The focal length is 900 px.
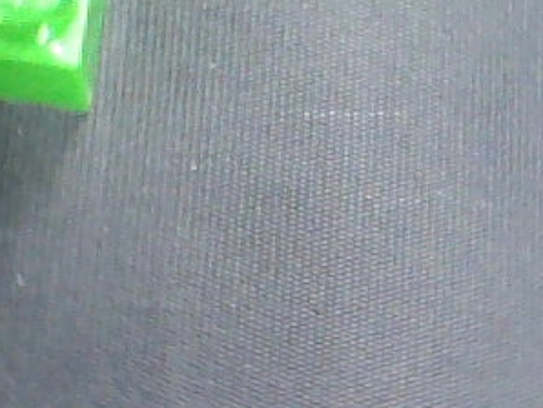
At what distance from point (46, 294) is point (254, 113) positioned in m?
0.078

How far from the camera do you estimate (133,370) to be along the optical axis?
0.799 feet

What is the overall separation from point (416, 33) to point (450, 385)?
0.104 metres

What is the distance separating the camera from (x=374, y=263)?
25.9cm

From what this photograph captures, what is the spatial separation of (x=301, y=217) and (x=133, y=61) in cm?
6.6

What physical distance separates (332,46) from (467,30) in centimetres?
4.2

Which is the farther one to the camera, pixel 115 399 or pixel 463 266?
pixel 463 266

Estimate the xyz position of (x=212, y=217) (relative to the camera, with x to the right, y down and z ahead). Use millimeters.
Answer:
(-17, 4, 255)

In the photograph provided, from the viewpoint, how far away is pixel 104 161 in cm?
25.4

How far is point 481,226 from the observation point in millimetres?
265

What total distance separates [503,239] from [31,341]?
0.138 m

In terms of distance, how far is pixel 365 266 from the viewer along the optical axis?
258 mm

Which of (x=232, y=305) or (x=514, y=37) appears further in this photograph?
(x=514, y=37)

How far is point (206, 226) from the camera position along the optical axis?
0.254 metres

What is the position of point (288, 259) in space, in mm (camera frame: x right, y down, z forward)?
(5, 16, 256)

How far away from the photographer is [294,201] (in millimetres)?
259

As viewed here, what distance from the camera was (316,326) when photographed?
0.831 feet

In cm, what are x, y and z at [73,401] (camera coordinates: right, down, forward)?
(-5.3, 5.3, 24.0)

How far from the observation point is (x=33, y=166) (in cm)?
25.0

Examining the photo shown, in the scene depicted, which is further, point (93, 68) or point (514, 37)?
point (514, 37)

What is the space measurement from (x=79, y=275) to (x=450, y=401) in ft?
0.363
